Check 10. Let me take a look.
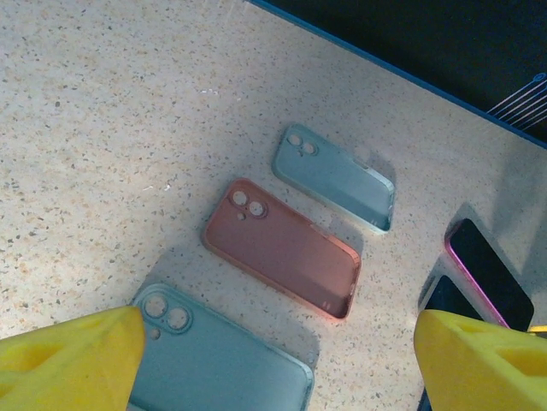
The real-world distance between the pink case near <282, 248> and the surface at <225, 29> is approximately 27.0 cm.
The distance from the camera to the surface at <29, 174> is 23.6 cm.
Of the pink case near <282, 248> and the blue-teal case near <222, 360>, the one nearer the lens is the blue-teal case.
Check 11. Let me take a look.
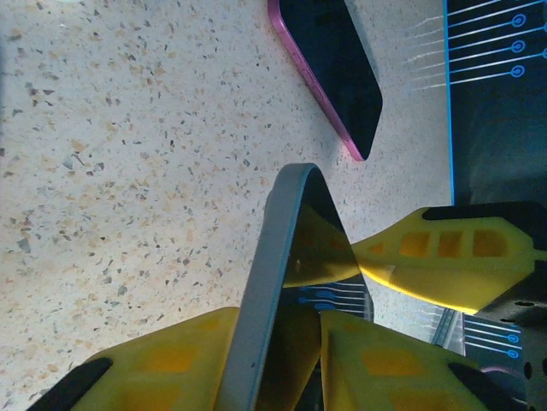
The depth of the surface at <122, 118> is 12.0 cm.
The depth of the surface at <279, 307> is 6.6 cm.
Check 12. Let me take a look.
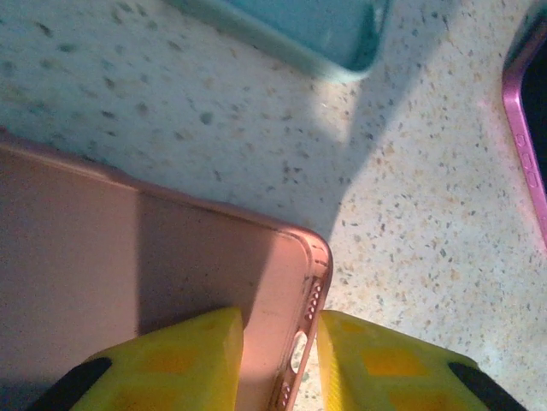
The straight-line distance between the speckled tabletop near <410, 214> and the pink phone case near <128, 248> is 10.5 cm.
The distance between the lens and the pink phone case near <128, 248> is 7.5 cm.
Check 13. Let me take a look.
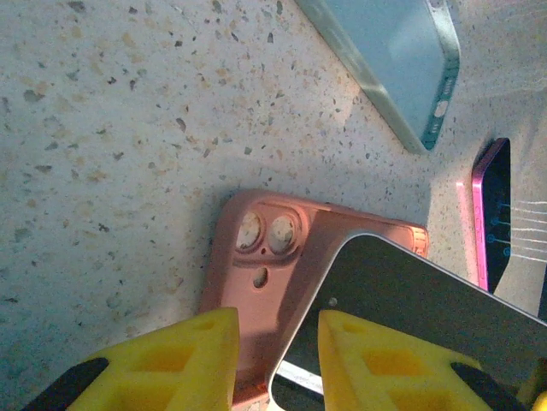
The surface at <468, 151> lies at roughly 25.7 cm from the camera.
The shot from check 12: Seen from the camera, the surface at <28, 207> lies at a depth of 6.5 cm.
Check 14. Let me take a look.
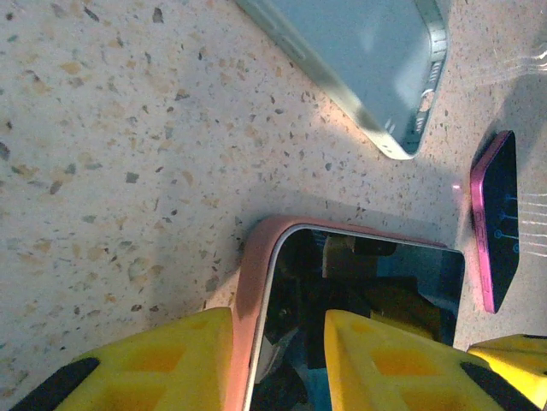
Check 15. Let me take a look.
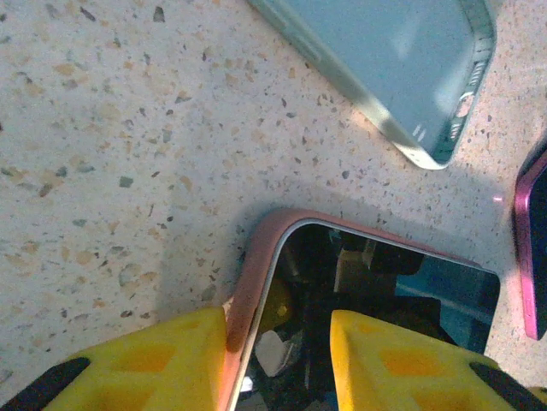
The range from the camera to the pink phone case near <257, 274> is 9.1 cm.
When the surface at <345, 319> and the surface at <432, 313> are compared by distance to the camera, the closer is the surface at <345, 319>.
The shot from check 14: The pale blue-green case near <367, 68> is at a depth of 13.6 cm.
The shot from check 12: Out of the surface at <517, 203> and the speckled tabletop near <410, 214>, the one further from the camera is the surface at <517, 203>.
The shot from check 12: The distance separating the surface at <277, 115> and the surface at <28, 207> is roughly 6.3 cm.
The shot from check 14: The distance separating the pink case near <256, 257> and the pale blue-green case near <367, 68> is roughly 9.2 cm.
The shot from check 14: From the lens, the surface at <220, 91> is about 9.5 cm away.
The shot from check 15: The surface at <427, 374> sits 6.1 cm from the camera.
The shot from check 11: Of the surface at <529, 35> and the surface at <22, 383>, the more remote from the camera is the surface at <529, 35>.
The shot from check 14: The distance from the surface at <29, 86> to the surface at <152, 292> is 5.4 cm.
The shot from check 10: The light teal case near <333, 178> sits 36.5 cm from the camera.
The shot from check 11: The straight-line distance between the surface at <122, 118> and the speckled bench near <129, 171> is 1.9 cm.
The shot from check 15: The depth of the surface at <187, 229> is 9.0 cm.
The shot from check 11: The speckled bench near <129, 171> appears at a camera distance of 12.2 cm.
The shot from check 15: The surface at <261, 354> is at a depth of 9.1 cm.
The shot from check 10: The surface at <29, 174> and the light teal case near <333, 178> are 27.3 cm apart.
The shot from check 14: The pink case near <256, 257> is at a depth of 9.7 cm.
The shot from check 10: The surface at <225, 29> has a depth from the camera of 39.1 cm.
